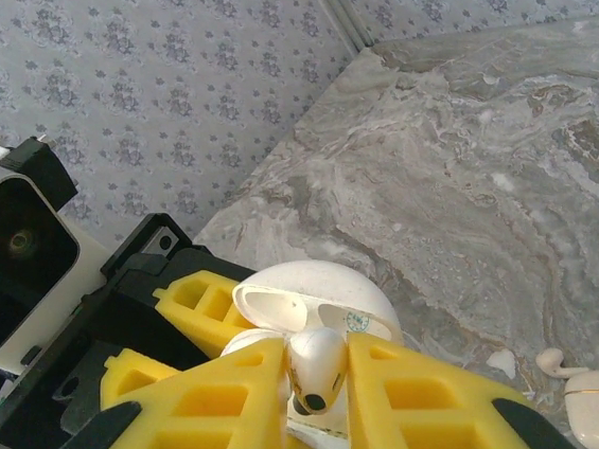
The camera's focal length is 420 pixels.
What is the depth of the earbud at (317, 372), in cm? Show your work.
Actual span ≈ 1.8 cm
Endpoints: (317, 328), (317, 414)
Span in the image = 414 - 328 = 86 px
Depth = focal length · actual span / span in the image = 420 · 1.8 / 86 = 8.8 cm
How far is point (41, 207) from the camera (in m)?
0.118
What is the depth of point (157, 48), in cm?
65.8
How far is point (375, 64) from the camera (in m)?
0.738
